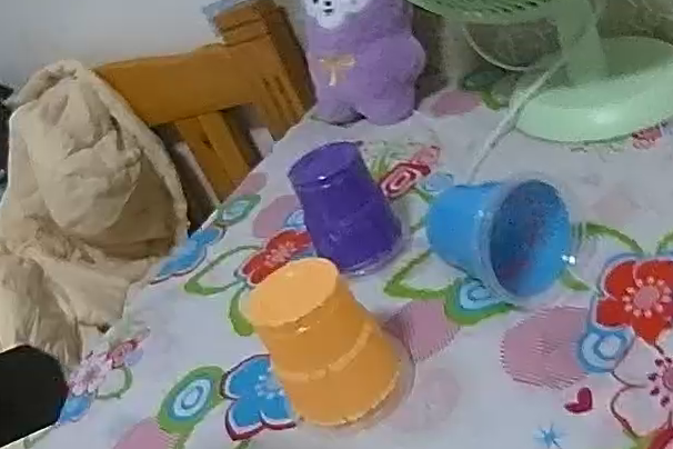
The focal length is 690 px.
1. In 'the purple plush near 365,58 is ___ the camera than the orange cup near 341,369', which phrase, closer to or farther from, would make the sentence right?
farther from
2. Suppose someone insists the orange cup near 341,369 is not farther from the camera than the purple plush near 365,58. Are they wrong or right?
right
